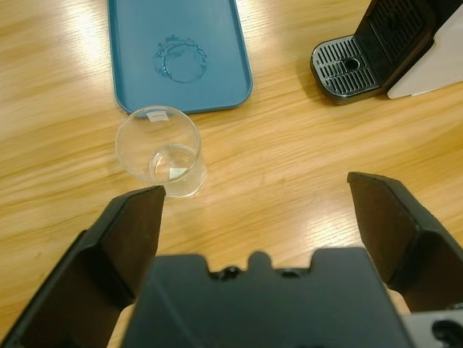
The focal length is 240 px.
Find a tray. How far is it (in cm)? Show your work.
Position in the image: (179, 51)
Edges: (111, 54), (246, 54)
Apparent size = 246 − 111 = 135 px
Actual size ≈ 17.2 cm
Depth = focal length × actual size ÷ apparent size = 240 × 17.2 ÷ 135 = 30.6 cm
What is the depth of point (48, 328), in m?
0.057
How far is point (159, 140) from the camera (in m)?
0.293
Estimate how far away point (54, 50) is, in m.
0.300
